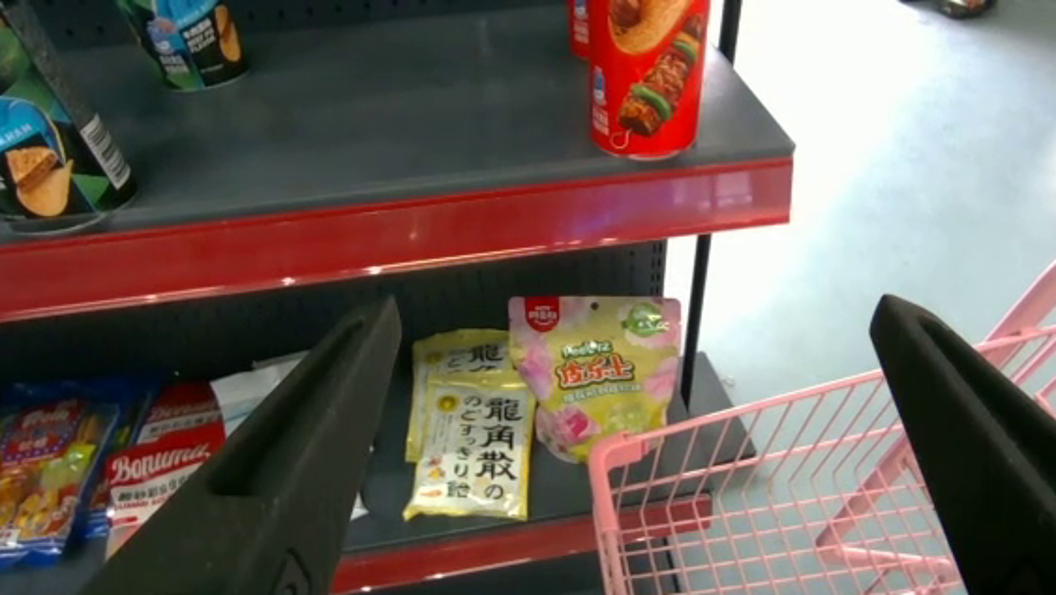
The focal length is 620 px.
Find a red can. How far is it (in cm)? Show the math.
Location: (642, 76)
Endpoints: (591, 79), (702, 79)
Size in the image = 702 − 591 = 111 px
Actual size ≈ 6.1 cm
Depth = focal length × actual size / size in the image = 620 × 6.1 / 111 = 34.1 cm
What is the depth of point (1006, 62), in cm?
263.2
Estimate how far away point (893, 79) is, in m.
2.47
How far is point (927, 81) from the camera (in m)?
2.48
